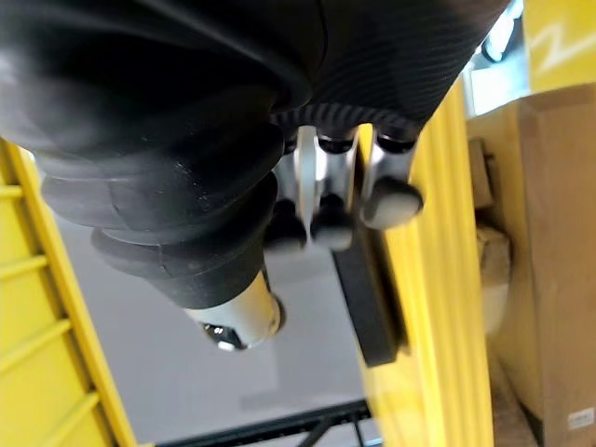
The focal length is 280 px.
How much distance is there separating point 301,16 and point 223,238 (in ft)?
0.151

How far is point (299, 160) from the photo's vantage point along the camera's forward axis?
0.125m

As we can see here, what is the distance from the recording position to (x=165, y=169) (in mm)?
48

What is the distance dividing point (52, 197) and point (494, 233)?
539 millimetres

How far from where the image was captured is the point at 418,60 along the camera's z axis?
6.3 centimetres

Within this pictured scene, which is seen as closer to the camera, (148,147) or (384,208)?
(148,147)

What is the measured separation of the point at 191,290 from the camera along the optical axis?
70 millimetres

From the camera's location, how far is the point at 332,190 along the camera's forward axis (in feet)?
0.419

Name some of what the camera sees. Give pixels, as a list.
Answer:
- housing [367,299]

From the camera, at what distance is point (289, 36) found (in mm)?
51

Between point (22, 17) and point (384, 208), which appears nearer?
point (22, 17)

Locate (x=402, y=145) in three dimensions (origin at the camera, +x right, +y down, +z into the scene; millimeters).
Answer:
(40, -32, 101)

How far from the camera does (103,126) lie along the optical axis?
0.040 m

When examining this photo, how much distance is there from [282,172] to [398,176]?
0.048 m

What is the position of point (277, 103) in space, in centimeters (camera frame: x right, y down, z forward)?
(-0.3, -3.0, 6.6)

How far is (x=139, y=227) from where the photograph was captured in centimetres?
5.5

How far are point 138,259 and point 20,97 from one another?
34 millimetres

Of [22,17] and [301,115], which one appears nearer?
[22,17]
